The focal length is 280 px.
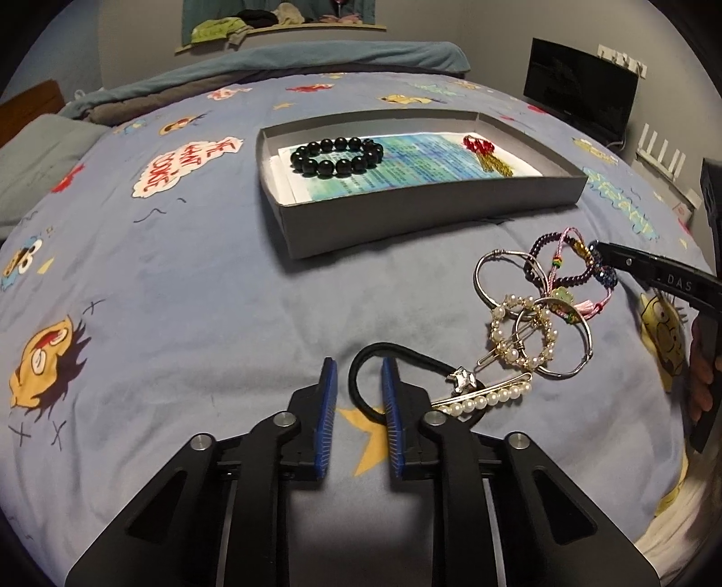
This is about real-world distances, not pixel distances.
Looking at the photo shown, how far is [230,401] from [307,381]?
0.035 metres

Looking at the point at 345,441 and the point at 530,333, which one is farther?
the point at 530,333

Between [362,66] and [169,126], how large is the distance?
2.631 feet

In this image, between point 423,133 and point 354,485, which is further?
point 423,133

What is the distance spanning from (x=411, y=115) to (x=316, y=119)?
11.9 centimetres

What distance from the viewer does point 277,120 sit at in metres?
0.363

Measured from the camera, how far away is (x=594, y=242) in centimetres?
17.7

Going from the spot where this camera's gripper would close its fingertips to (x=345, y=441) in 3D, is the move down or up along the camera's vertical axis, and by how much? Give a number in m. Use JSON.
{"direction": "down", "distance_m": 0.020}

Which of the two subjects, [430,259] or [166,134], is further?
[166,134]

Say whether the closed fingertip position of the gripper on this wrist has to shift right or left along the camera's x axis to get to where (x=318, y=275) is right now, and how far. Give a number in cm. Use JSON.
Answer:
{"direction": "left", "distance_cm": 2.4}

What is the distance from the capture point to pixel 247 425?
0.317ft

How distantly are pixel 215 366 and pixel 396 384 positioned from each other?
0.082 metres

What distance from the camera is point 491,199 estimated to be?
172 millimetres

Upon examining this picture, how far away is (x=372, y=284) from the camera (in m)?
0.147

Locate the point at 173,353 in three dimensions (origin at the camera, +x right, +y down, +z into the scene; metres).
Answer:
(-0.095, 0.028, 0.115)

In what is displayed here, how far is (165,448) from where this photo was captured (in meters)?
0.084

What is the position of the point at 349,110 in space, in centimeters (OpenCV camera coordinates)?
(-2.0, -31.2, 38.6)

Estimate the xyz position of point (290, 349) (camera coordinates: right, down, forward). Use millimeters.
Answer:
(-32, 23, 122)

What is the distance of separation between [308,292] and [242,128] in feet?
1.212

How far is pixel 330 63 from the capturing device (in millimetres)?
793

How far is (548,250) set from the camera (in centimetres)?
16.5

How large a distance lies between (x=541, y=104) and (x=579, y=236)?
1715 mm

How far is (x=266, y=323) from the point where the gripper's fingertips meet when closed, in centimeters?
5.2

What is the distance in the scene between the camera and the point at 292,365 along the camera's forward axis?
117 millimetres

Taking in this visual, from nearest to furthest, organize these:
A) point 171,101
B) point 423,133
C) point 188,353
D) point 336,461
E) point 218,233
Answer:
point 336,461, point 188,353, point 218,233, point 423,133, point 171,101

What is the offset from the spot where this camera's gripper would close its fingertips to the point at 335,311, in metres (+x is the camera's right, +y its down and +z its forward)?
(-0.013, -0.028, 0.006)

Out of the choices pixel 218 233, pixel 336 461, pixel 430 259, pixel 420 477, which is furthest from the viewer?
pixel 218 233
